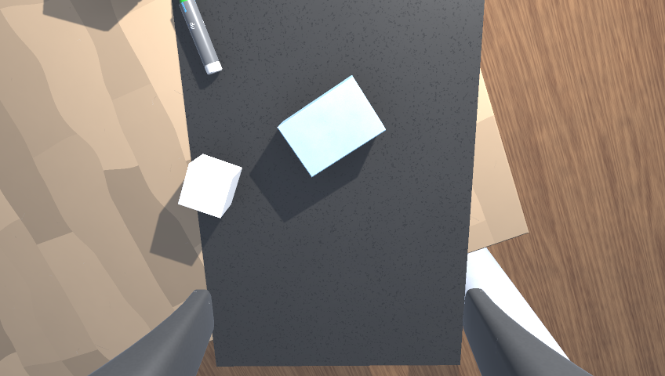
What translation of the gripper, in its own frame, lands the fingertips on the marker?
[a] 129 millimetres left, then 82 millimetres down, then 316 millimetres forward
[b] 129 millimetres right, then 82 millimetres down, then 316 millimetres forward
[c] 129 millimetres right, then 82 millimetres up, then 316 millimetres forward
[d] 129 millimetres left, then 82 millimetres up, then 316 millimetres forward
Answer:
d
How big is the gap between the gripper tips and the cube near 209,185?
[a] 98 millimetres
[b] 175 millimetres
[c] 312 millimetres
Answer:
c
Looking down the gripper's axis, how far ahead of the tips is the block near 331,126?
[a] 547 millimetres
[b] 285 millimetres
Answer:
b
